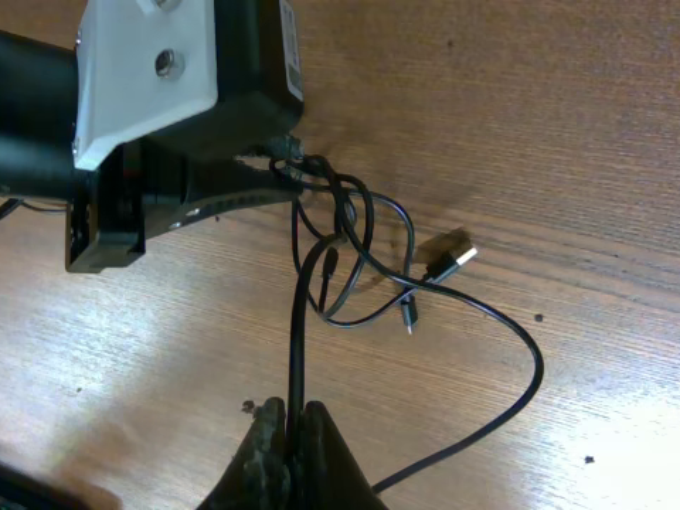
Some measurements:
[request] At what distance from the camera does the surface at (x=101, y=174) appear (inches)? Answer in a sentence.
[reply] In this image, the depth of the surface at (x=101, y=174) is roughly 5.6 in.
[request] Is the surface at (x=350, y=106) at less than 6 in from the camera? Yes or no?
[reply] no
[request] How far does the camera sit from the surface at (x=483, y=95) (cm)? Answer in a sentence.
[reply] Along the camera's viewing axis, the surface at (x=483, y=95) is 24.8 cm out.
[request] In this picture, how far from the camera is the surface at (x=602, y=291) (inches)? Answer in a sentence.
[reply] From the viewpoint of this photo, the surface at (x=602, y=291) is 10.1 in away.
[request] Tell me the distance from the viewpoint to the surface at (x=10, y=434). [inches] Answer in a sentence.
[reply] Relative to the camera, the surface at (x=10, y=434) sits at a depth of 17.0 in.
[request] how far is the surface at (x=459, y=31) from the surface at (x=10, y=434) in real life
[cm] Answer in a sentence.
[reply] The vector from the surface at (x=10, y=434) to the surface at (x=459, y=31) has a length of 52.8 cm.
